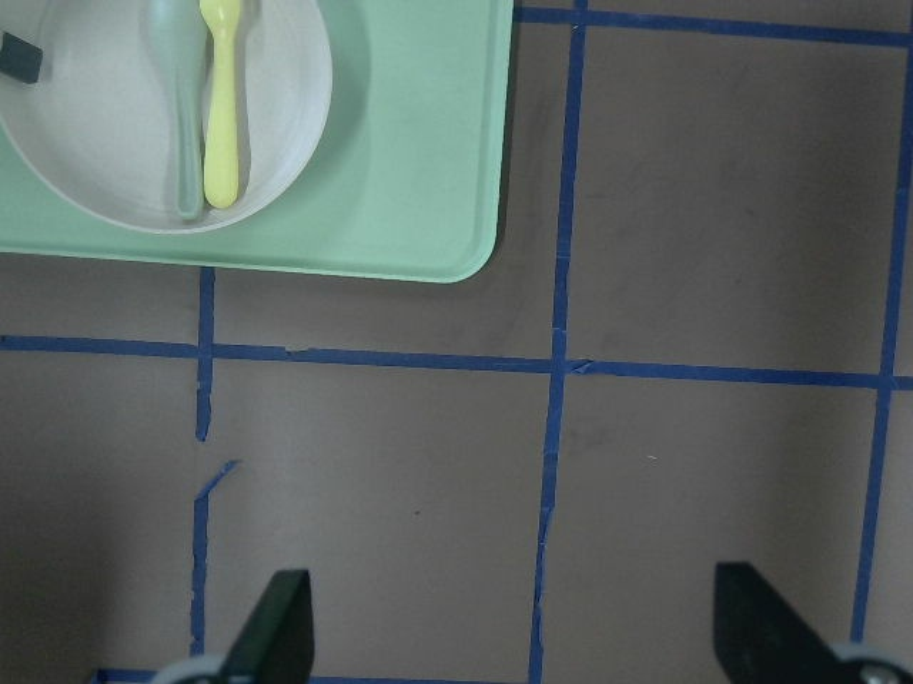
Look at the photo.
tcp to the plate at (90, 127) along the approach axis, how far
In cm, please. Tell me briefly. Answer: 29.4 centimeters forward.
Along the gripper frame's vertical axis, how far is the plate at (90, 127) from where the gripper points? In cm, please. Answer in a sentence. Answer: Go 17.2 centimeters up.
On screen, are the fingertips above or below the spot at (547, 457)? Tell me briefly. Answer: The fingertips appear below the spot at (547, 457) in the picture.
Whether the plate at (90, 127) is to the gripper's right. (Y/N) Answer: N.
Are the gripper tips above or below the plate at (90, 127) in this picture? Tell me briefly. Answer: In the picture, the gripper tips are below the plate at (90, 127).
